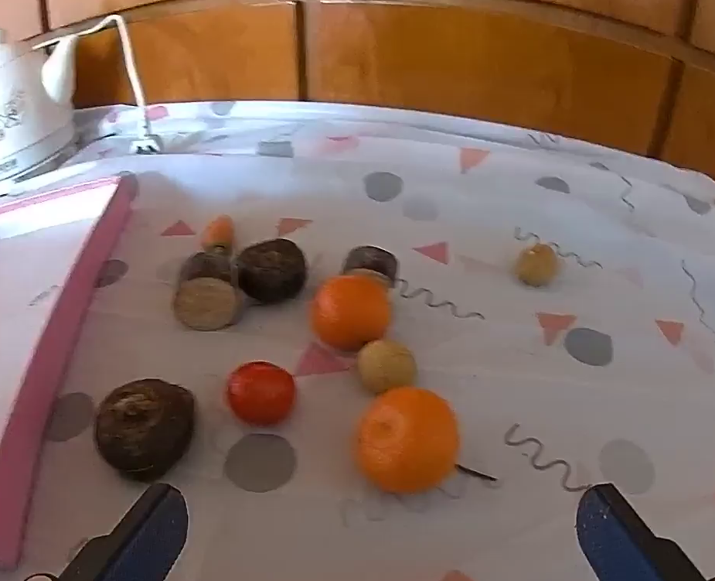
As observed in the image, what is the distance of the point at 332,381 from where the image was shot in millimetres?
221

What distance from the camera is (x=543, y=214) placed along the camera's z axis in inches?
13.42

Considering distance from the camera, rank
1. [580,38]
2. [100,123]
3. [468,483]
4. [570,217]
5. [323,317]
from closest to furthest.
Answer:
[468,483], [323,317], [570,217], [580,38], [100,123]

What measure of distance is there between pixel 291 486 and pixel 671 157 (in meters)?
0.495

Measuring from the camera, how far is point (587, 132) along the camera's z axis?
17.21 inches

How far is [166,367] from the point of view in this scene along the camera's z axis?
0.224 m

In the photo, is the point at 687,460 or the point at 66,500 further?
the point at 687,460

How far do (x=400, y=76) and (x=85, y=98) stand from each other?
415 mm

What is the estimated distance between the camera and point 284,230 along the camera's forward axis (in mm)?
328

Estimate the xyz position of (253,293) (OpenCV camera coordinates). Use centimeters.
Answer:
(-5.7, 0.1, 25.8)

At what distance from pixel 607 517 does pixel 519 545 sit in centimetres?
8.4

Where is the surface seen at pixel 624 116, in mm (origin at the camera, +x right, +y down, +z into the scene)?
(272, -189, 415)

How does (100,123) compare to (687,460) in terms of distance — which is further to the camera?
(100,123)

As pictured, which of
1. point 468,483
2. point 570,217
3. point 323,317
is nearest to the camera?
point 468,483

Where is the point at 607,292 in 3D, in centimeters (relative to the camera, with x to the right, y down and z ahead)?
(16.3, -0.2, 28.3)

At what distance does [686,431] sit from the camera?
192 mm

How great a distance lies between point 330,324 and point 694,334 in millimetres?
229

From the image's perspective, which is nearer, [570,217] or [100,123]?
[570,217]

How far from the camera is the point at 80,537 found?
0.480ft

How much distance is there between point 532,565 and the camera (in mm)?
145

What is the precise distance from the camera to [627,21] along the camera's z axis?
0.357m

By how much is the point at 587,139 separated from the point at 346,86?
0.258 metres

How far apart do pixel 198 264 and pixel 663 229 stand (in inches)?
13.54
